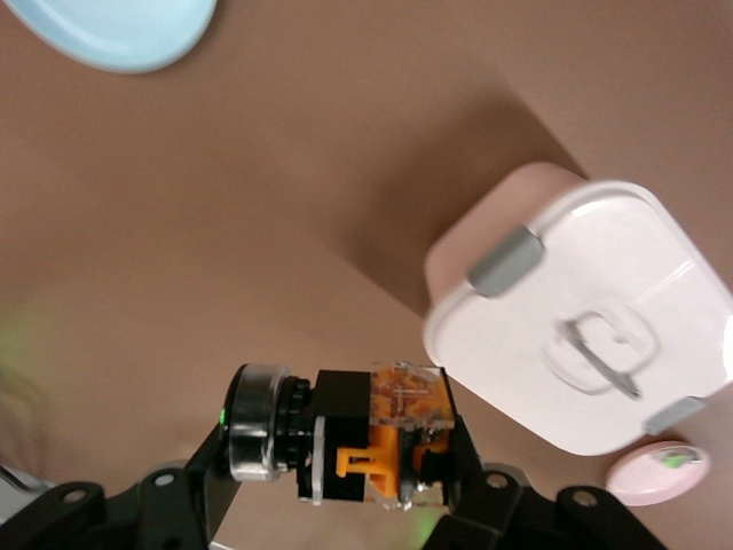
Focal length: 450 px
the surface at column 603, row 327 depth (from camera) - 42.0 centimetres.
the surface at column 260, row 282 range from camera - 53.6 centimetres.
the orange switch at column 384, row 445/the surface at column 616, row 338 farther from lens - The surface at column 616, row 338.
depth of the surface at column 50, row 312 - 53.1 centimetres.
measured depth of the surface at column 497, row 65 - 43.0 centimetres.
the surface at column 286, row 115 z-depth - 43.7 centimetres.
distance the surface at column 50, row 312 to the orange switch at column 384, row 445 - 56.6 centimetres.
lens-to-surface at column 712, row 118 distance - 47.6 centimetres.
